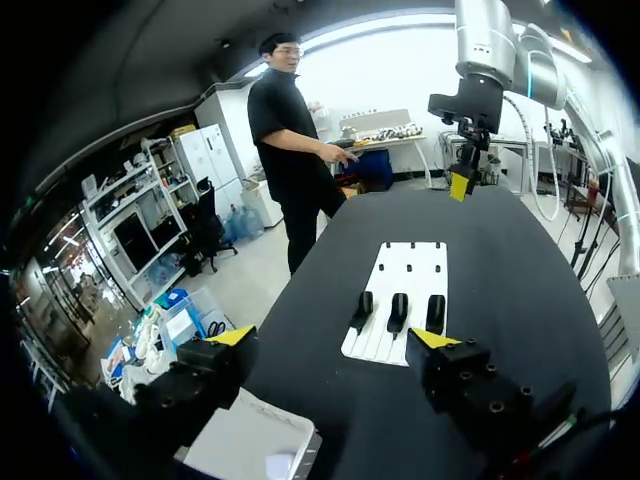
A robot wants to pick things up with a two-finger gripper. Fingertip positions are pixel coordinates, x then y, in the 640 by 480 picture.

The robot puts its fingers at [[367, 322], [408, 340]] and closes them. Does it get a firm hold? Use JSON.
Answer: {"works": false, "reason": "blocked"}

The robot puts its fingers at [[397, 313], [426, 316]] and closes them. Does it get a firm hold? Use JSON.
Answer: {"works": false, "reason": "finger_hits_object"}

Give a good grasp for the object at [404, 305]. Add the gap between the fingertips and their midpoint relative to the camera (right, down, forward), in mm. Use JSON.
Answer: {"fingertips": [[384, 319], [413, 321]], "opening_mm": 49, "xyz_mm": [103, 111, 318]}

